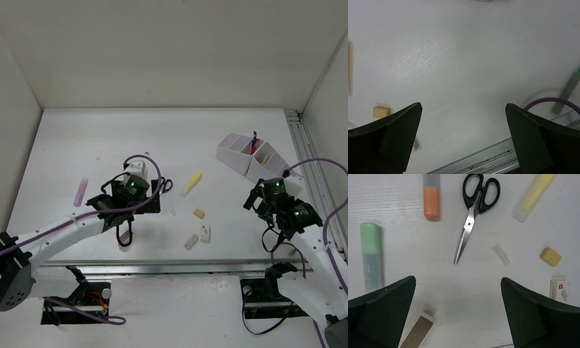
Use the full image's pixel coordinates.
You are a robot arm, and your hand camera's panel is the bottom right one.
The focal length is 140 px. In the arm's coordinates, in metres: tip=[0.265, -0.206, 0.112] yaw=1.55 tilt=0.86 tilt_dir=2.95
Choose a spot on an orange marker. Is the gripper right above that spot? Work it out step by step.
Orange marker: at (431, 199)
Where the gripper would land: (448, 270)
Error right in the picture: about -0.028 m
Error up in the picture: about 0.110 m
Picture right, in the arm's axes = (cos(yaw), sin(yaw)) = (cos(1.55), sin(1.55)) = (0.021, 1.000)
Picture up, in the arm's axes = (-sin(yaw), cos(yaw)) = (-1.000, 0.021)
Move = error right * picture right + error up * picture up = -0.028 * (0.021, 1.000) + 0.110 * (-1.000, 0.021) = (-0.111, -0.026) m
New position = tip + move = (0.265, -0.206) + (-0.111, -0.026) = (0.154, -0.232) m
Length of the move = sqrt((-0.111)^2 + (-0.026)^2) = 0.114 m
Lined up (within 0.02 m)? 0.114 >= 0.02, so no
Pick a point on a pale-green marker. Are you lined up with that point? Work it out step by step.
Pale-green marker: at (370, 253)
Where the gripper would land: (448, 270)
Error right in the picture: about -0.117 m
Error up in the picture: about 0.028 m
Picture right, in the arm's axes = (cos(yaw), sin(yaw)) = (cos(1.55), sin(1.55)) = (0.021, 1.000)
Picture up, in the arm's axes = (-sin(yaw), cos(yaw)) = (-1.000, 0.021)
Move = error right * picture right + error up * picture up = -0.117 * (0.021, 1.000) + 0.028 * (-1.000, 0.021) = (-0.030, -0.116) m
New position = tip + move = (0.265, -0.206) + (-0.030, -0.116) = (0.235, -0.322) m
Length of the move = sqrt((-0.030)^2 + (-0.116)^2) = 0.120 m
Lined up (within 0.02 m)? 0.120 >= 0.02, so no
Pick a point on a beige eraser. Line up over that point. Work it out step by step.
Beige eraser: at (550, 256)
Where the gripper would land: (448, 270)
Error right in the picture: about 0.186 m
Error up in the picture: about 0.026 m
Picture right, in the arm's axes = (cos(yaw), sin(yaw)) = (cos(1.55), sin(1.55)) = (0.021, 1.000)
Picture up, in the arm's axes = (-sin(yaw), cos(yaw)) = (-1.000, 0.021)
Move = error right * picture right + error up * picture up = 0.186 * (0.021, 1.000) + 0.026 * (-1.000, 0.021) = (-0.022, 0.187) m
New position = tip + move = (0.265, -0.206) + (-0.022, 0.187) = (0.243, -0.019) m
Length of the move = sqrt((-0.022)^2 + 0.187^2) = 0.188 m
Already lined up (within 0.02 m)? 0.188 >= 0.02, so no
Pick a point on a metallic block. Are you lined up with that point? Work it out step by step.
Metallic block: at (418, 331)
Where the gripper would land: (448, 270)
Error right in the picture: about -0.047 m
Error up in the picture: about -0.088 m
Picture right, in the arm's axes = (cos(yaw), sin(yaw)) = (cos(1.55), sin(1.55)) = (0.021, 1.000)
Picture up, in the arm's axes = (-sin(yaw), cos(yaw)) = (-1.000, 0.021)
Move = error right * picture right + error up * picture up = -0.047 * (0.021, 1.000) + (-0.088) * (-1.000, 0.021) = (0.087, -0.049) m
New position = tip + move = (0.265, -0.206) + (0.087, -0.049) = (0.352, -0.255) m
Length of the move = sqrt(0.087^2 + (-0.049)^2) = 0.100 m
Lined up (within 0.02 m)? 0.100 >= 0.02, so no
